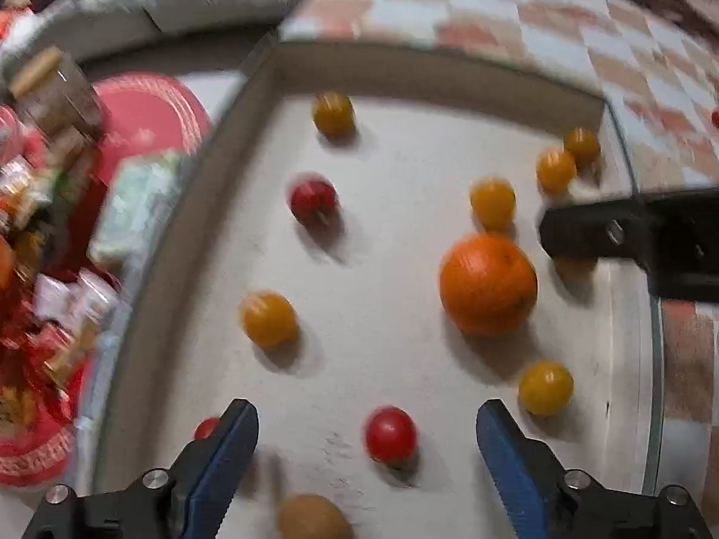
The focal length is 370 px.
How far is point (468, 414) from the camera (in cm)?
13.7
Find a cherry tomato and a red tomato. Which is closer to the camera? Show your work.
Cherry tomato: pixel (314, 201), depth ≈ 14.9 cm
Red tomato: pixel (391, 431), depth ≈ 11.9 cm
Comparison: 11.9 < 14.9
Answer: red tomato
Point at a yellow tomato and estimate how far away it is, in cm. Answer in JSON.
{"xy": [544, 383], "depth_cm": 12.4}
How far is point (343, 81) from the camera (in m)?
0.20
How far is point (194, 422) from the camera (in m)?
0.14
